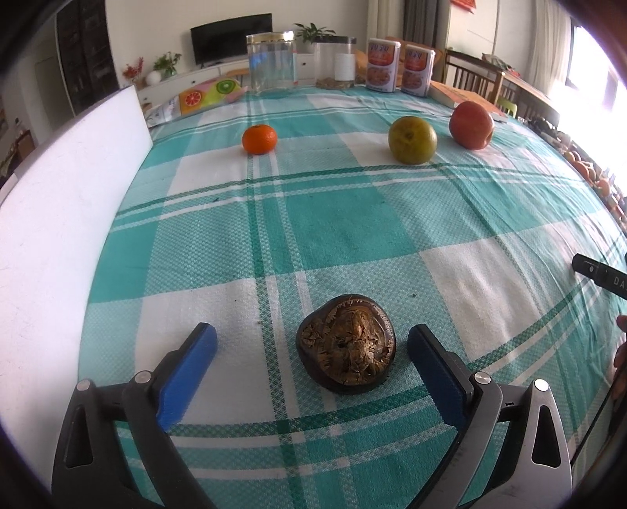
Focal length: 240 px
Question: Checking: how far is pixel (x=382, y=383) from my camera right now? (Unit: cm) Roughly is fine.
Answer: That's 10 centimeters.

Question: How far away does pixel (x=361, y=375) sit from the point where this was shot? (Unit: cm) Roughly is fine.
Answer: 9 centimeters from the camera.

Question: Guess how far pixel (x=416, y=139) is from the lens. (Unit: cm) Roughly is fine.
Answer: Its depth is about 18 centimeters.

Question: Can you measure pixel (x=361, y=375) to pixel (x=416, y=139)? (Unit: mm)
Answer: I get 196 millimeters.

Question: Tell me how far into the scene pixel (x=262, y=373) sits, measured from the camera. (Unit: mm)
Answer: It's about 102 millimeters away.

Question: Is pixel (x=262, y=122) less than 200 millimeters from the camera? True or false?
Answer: False

